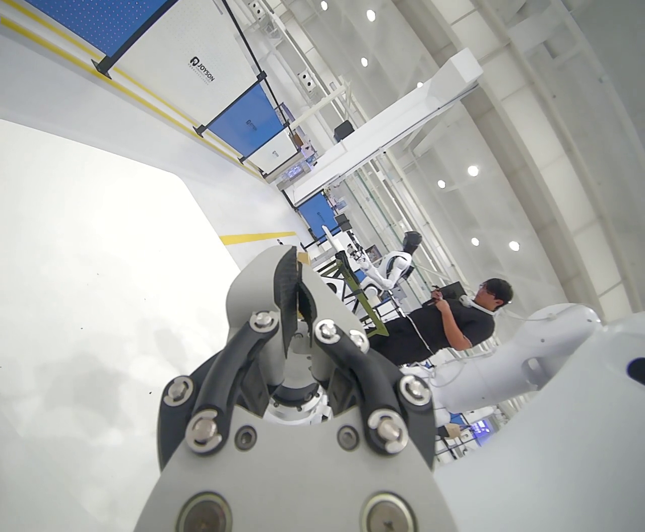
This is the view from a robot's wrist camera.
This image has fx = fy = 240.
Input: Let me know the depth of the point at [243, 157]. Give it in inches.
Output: 173.2 inches or so.
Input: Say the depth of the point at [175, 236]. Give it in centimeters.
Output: I'd say 51.9 centimeters.
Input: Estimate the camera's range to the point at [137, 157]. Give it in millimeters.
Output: 1674 millimeters.
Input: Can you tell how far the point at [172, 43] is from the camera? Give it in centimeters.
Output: Estimated at 197.7 centimeters.
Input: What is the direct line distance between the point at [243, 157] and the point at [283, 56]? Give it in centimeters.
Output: Roughly 353.4 centimeters in a straight line.
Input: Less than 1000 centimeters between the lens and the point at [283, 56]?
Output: Yes.
